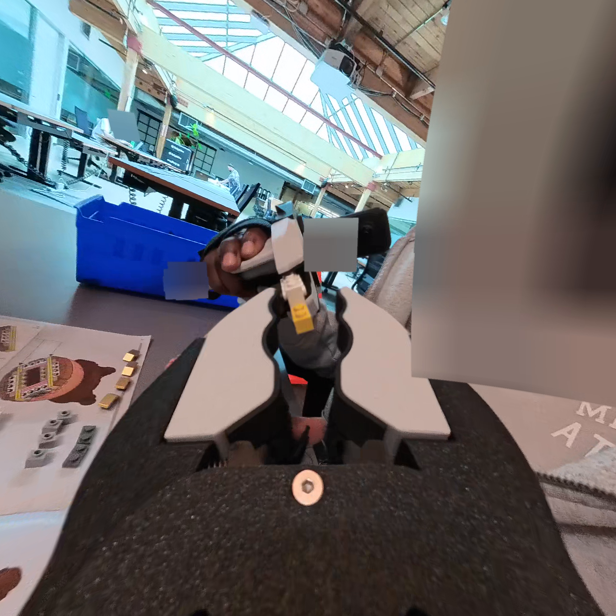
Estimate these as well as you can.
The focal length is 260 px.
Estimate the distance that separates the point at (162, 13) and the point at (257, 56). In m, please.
1.71m
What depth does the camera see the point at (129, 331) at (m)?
0.32m
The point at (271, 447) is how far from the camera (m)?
0.23m
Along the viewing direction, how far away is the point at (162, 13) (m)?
4.58m
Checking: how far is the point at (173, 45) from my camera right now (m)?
4.85m
